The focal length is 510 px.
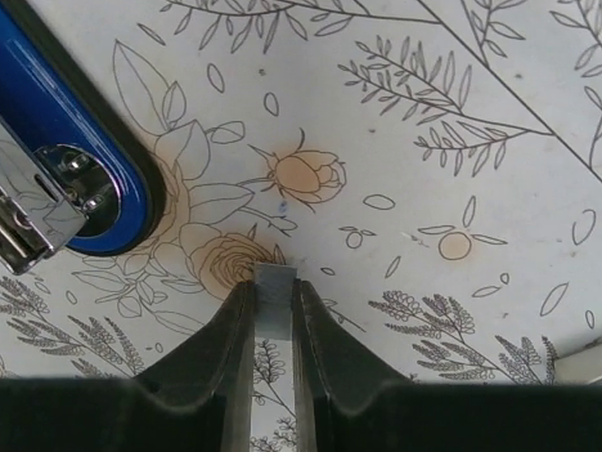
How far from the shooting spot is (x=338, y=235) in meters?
0.147

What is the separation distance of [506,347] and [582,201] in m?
0.052

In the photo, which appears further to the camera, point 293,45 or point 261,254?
point 261,254

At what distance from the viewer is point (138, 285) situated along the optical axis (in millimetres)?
163

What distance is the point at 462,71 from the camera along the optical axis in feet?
0.397

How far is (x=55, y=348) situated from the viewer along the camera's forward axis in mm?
182

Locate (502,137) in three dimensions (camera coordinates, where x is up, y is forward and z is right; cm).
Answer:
(2.2, 12.8, 5.0)

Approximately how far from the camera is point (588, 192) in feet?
0.437

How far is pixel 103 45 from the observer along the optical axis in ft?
0.412

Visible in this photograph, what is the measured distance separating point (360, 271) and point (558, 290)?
5.7 cm

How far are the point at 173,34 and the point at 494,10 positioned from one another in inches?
2.96

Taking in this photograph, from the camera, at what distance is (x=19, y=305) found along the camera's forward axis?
0.173 meters

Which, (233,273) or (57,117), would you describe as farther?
(233,273)

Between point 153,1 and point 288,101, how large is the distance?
4.0cm

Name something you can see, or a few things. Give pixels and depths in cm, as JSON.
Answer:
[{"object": "stapler", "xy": [23, 80], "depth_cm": 12.2}, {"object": "staples", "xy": [275, 299], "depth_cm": 15.7}]

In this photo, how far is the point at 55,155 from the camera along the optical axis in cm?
13.0

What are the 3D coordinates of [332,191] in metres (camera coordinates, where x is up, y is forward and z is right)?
(0.010, 0.140, 0.009)

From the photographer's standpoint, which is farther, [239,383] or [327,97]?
[327,97]
